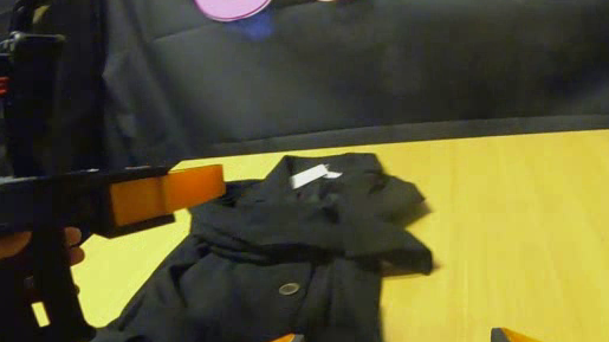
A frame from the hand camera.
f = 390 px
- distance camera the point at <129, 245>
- Depth: 583mm.
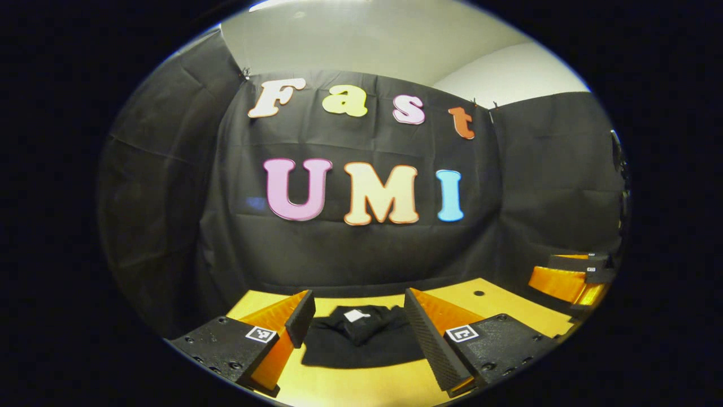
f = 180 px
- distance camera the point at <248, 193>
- Depth: 681mm.
